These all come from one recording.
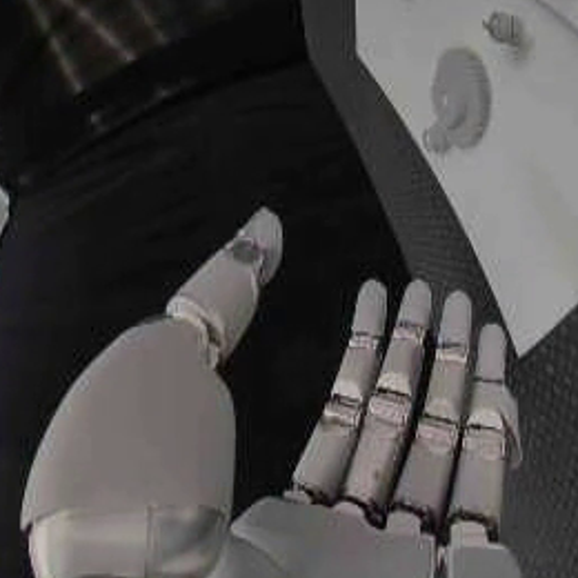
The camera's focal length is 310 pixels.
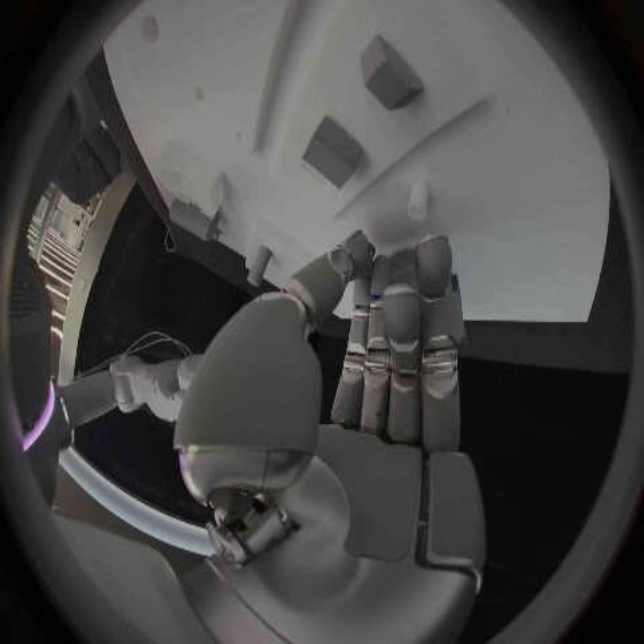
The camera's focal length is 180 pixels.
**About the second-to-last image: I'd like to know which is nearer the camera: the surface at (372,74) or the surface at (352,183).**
The surface at (372,74)

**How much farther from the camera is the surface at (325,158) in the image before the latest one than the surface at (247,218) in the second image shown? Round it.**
102cm

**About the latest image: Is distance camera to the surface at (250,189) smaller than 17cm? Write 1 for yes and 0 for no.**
1

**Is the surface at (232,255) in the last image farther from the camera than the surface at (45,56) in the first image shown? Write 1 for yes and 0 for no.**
0

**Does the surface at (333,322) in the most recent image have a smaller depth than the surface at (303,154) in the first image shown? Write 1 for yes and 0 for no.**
1

